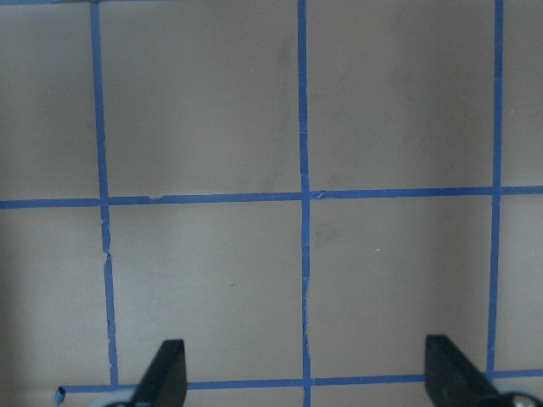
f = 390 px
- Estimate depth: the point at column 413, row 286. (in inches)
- 19.5 inches.
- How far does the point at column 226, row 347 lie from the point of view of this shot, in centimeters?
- 49.7 centimeters.
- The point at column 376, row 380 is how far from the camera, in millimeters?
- 503 millimeters.
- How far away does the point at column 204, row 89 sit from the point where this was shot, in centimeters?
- 47.3 centimeters.
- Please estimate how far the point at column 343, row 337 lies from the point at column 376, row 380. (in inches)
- 2.8 inches.
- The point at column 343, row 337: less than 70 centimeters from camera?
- Yes.
